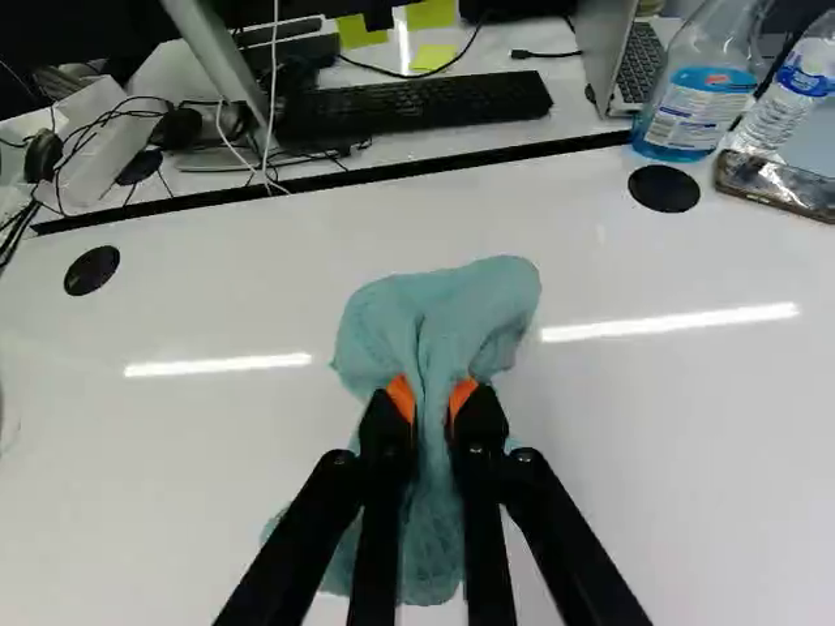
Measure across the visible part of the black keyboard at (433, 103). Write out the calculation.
Actual span ≈ 43.1 cm
Endpoints: (281, 120), (546, 91)
Span in pixels = √((546 − 281)² + (120 − 91)²) = 267 px
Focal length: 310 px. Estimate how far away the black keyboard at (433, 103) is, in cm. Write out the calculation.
Depth = focal length × actual span / span in pixels = 310 × 43.1 / 267 = 50.0 cm
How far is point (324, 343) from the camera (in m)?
0.36
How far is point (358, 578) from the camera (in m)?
0.09
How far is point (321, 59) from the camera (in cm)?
61.0
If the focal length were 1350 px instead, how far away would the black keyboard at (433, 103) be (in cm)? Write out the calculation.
Depth = focal length × actual span / span in pixels = 1350 × 43.1 / 267 = 217.9 cm
